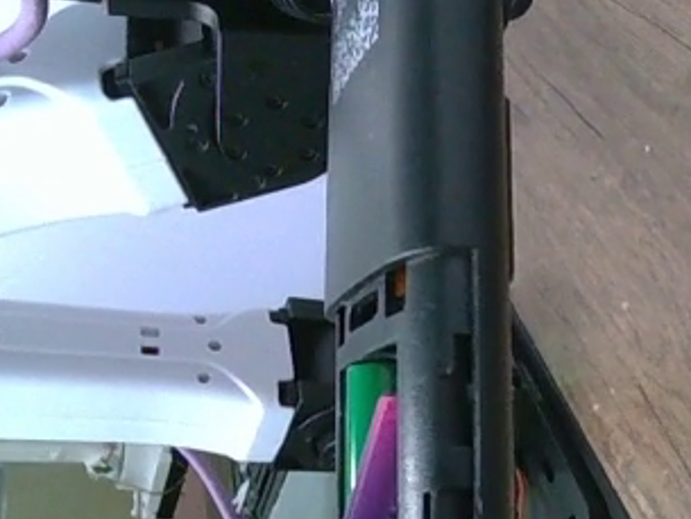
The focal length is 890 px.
| the spot at (44, 366) depth from viewpoint (mm) | 390 |
| measured distance the spot at (44, 366) to the spot at (150, 413) (mm) | 51 |
| which nearer the spot at (472, 16) vs the spot at (82, 370) | spot at (472, 16) |
